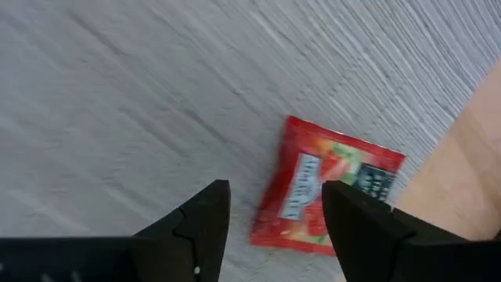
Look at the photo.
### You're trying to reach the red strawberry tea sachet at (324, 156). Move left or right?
Right.

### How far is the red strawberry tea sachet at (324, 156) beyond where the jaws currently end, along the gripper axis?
About 0.017 m.

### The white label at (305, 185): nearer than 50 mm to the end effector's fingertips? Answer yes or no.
Yes.

